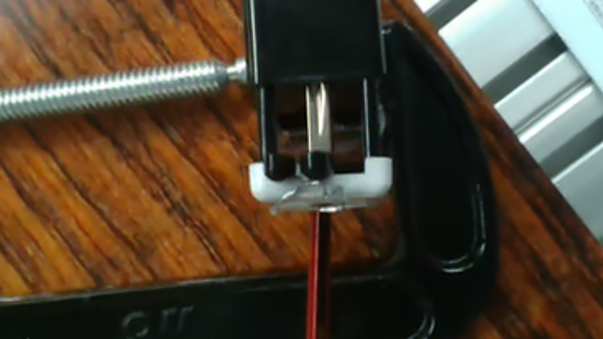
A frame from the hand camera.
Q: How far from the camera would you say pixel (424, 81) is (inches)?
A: Roughly 11.5 in from the viewpoint.
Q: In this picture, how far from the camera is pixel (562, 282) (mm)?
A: It's 303 mm away.
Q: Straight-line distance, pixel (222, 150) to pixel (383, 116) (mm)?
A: That's roughly 73 mm.
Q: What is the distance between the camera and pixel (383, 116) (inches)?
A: Roughly 11.3 in from the viewpoint.
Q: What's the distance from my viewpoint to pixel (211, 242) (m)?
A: Estimated at 0.315 m.
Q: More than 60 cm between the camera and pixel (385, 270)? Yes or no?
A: no
